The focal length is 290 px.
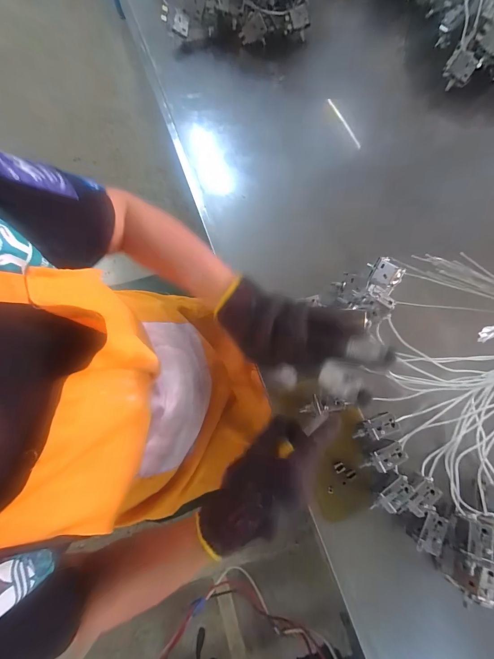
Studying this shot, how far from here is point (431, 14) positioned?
59.4 centimetres

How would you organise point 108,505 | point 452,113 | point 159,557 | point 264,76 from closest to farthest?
point 108,505 → point 159,557 → point 452,113 → point 264,76

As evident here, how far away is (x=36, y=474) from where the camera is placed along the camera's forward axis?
0.608ft

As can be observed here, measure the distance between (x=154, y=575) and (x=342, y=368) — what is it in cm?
27.4

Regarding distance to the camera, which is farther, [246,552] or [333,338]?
[246,552]

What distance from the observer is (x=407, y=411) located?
0.407 meters

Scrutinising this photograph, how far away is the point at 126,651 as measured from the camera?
3.240 feet

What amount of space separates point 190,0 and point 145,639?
5.959 ft

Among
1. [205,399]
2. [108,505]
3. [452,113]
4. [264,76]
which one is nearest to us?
[108,505]

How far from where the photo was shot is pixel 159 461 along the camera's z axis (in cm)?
39.7

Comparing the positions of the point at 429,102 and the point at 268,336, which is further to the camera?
the point at 429,102

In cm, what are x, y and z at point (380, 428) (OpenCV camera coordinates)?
(16.0, 11.9, 35.0)

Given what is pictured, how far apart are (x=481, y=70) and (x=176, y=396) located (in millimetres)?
830

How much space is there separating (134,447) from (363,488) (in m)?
0.290

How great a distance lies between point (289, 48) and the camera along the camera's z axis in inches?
25.23

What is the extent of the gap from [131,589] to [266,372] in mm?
245

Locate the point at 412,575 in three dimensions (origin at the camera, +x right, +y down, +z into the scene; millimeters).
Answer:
(289, 430, 512)

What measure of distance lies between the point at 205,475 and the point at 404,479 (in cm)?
27.6

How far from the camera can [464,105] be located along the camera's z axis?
58.1 cm

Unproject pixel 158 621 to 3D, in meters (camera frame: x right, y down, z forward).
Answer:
(-0.316, 1.042, 1.046)

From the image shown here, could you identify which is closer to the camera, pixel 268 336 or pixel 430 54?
pixel 268 336

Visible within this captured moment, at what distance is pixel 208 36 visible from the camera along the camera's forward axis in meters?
0.617

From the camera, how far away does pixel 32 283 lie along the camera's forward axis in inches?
7.98
